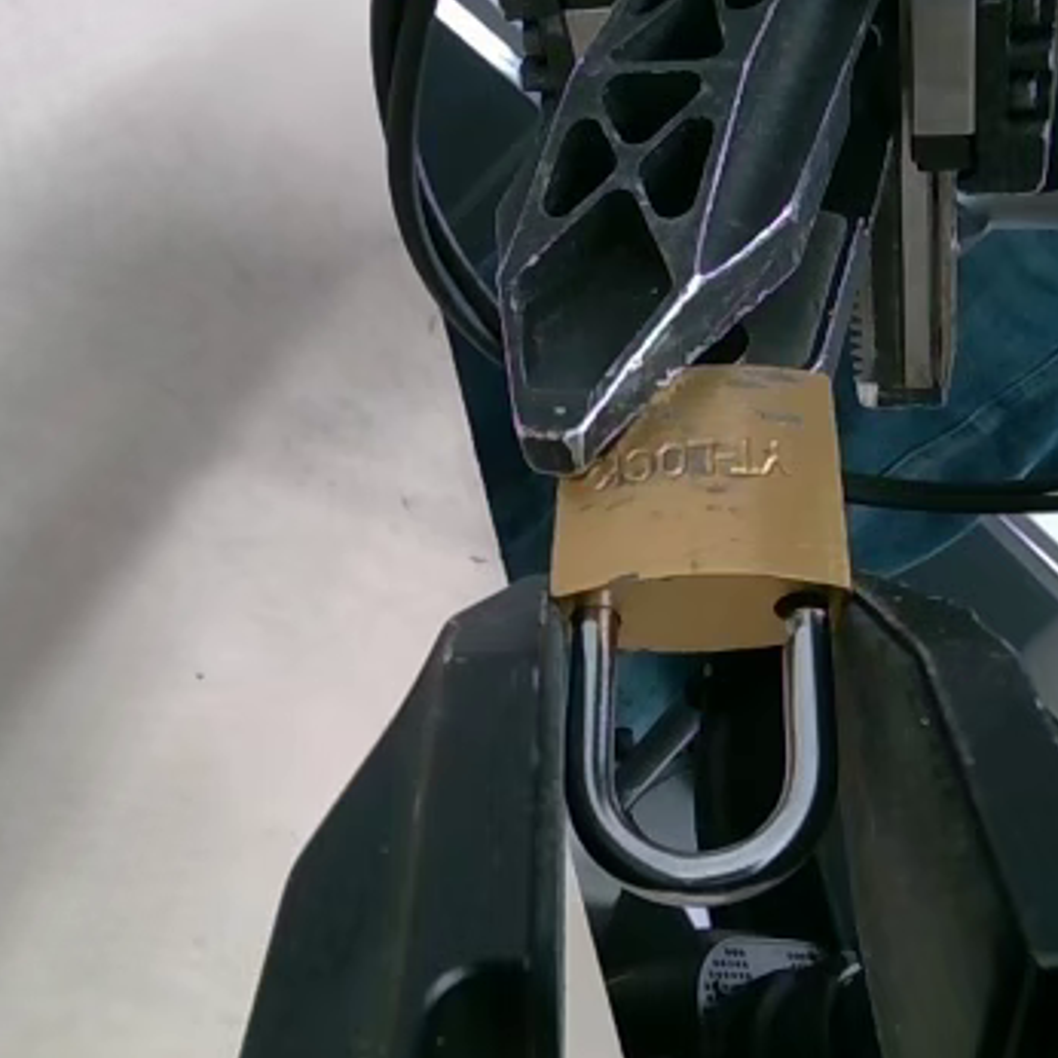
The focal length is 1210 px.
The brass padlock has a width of 2.3 cm.
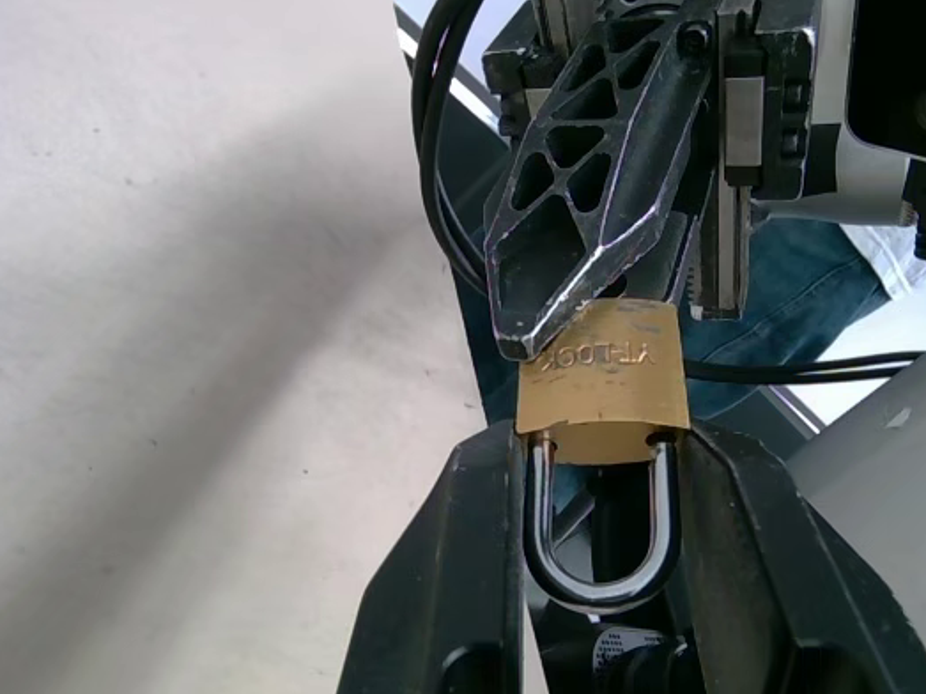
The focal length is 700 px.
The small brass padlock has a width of 2.3 cm.
